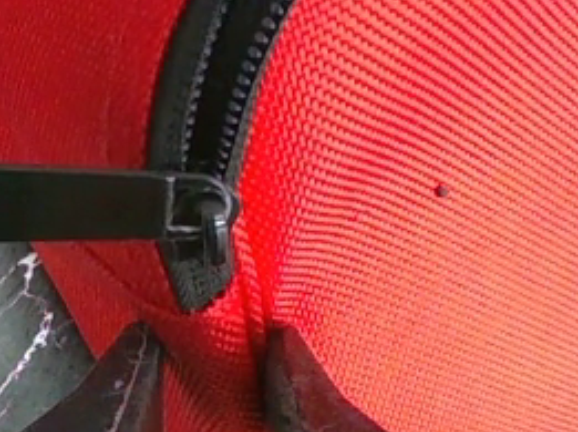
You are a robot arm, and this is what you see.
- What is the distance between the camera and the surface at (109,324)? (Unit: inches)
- roughly 6.3 in
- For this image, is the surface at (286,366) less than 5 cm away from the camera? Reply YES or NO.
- NO
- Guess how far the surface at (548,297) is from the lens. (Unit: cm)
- roughly 17.6 cm
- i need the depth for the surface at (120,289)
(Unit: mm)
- roughly 143 mm
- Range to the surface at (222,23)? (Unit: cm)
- roughly 10.8 cm
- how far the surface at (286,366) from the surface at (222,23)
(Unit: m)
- roughly 0.047 m
